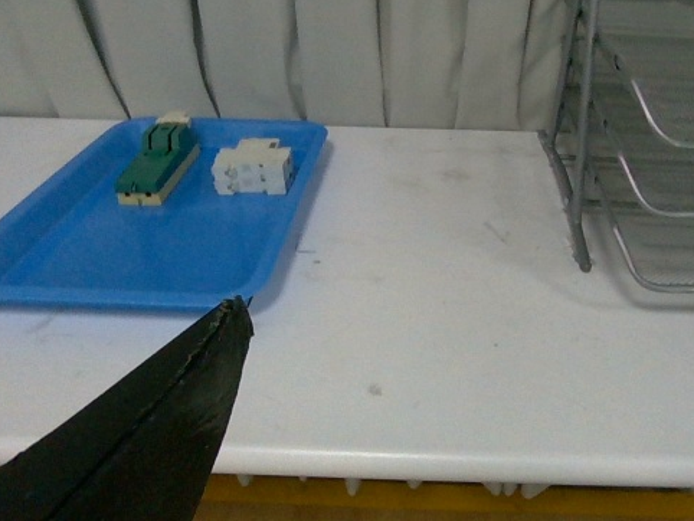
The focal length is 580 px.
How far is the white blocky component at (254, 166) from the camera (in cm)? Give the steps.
True size ~ 8.0 cm
Endpoints: (212, 166), (291, 166)
Size in the image = 291 - 212 = 79 px
Depth = focal length * true size / size in the image = 580 * 8.0 / 79 = 58.7 cm
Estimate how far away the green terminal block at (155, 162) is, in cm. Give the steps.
True size ~ 5.4 cm
Endpoints: (141, 151), (179, 180)
Size in the image = sqrt((179 - 141)**2 + (180 - 151)**2) = 48 px
Depth = focal length * true size / size in the image = 580 * 5.4 / 48 = 65.2 cm
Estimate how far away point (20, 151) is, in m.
0.680
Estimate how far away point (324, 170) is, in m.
0.661
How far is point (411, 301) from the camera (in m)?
0.480
